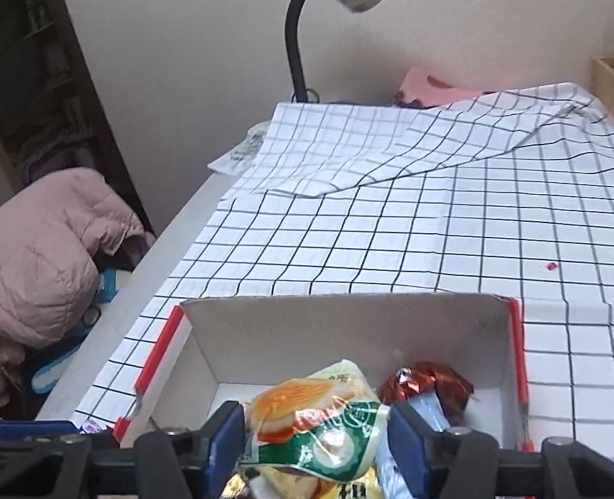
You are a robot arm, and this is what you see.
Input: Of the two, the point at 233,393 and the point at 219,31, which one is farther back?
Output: point at 219,31
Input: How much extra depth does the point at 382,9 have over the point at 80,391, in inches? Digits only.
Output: 17.4
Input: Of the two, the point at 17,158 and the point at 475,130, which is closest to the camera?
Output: point at 475,130
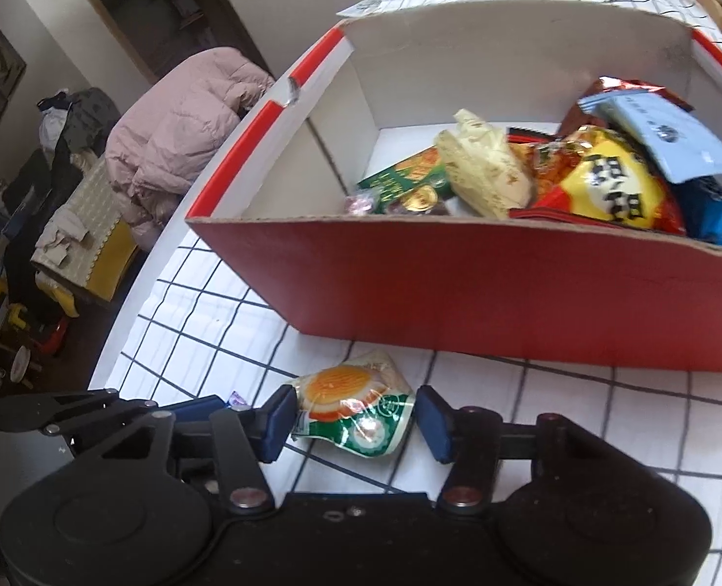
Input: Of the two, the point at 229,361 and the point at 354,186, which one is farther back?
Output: point at 354,186
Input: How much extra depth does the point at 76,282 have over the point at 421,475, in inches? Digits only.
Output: 45.0
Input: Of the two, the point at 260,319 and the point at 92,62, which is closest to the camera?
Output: point at 260,319
